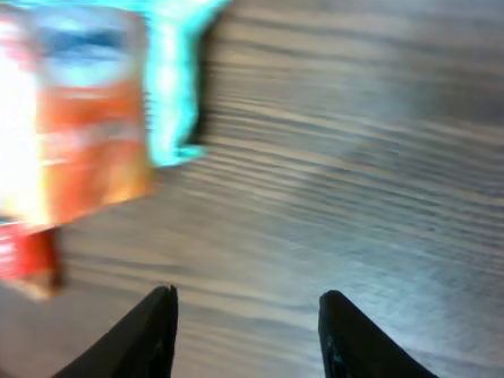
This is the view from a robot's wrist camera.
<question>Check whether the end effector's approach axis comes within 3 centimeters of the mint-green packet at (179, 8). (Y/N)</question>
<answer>N</answer>
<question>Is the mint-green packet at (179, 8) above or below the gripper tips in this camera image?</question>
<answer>above</answer>
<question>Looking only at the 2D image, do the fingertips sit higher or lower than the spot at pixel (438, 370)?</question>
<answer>higher</answer>
